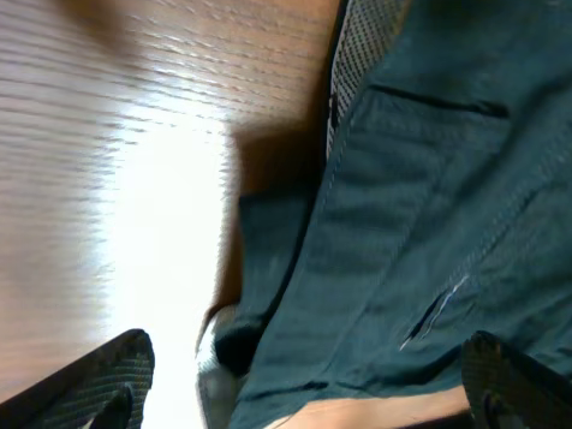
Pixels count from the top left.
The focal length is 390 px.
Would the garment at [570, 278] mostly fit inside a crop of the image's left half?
No
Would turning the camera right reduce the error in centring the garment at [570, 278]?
Yes
